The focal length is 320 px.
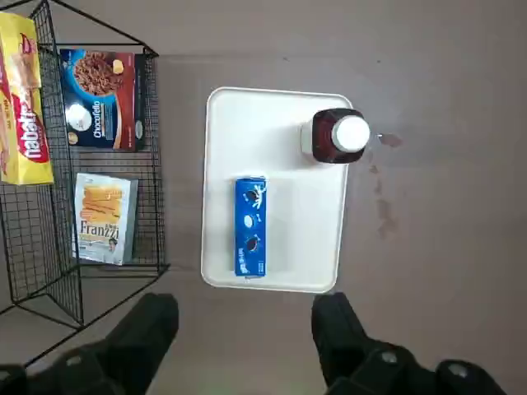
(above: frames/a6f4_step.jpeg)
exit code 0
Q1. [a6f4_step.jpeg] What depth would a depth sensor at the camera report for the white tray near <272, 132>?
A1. Approximately 0.587m.

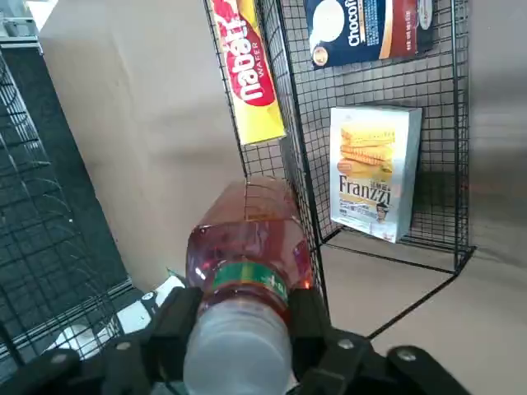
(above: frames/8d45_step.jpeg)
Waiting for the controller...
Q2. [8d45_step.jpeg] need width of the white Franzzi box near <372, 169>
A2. 0.104m or so.

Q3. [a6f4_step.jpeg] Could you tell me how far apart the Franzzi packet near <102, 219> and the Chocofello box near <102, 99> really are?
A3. Best guess: 0.207m.

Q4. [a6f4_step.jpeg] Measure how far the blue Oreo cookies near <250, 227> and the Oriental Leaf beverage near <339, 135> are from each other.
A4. Just about 0.259m.

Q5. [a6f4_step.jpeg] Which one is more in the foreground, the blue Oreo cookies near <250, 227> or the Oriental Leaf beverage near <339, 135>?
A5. That would be the Oriental Leaf beverage.

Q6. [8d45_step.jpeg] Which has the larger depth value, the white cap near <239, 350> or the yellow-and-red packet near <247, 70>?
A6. The yellow-and-red packet is farther.

